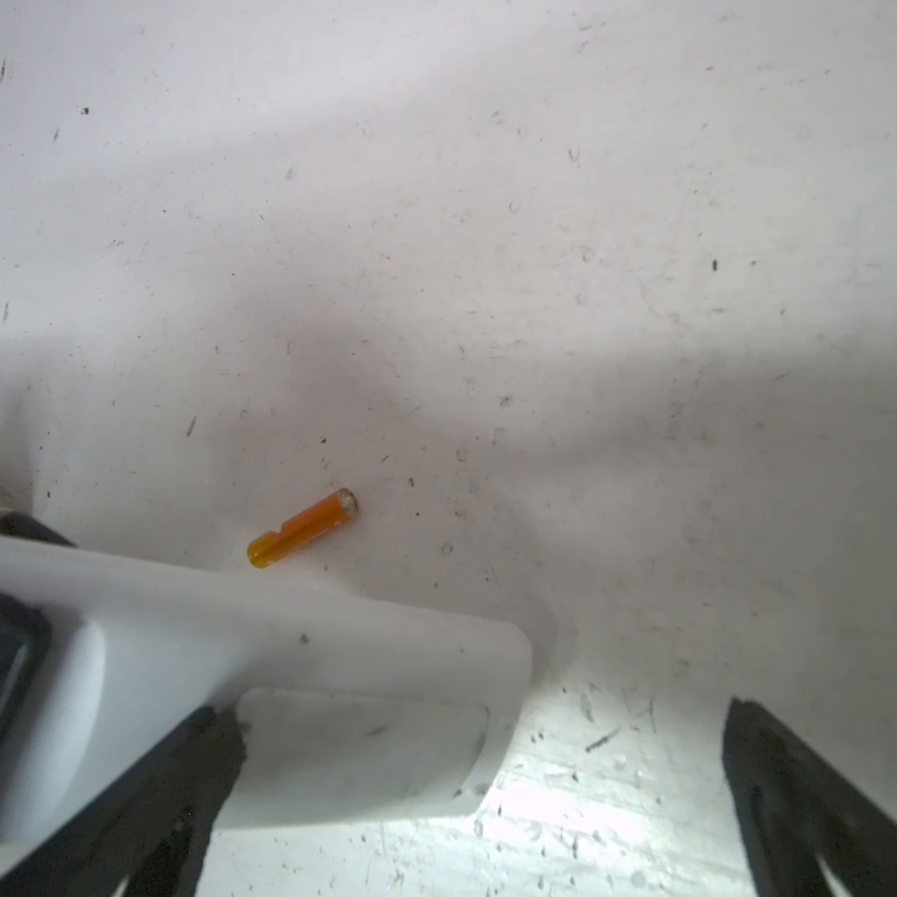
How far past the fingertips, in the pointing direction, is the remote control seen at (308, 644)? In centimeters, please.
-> 1.3 centimeters.
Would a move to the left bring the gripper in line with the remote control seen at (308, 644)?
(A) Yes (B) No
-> A
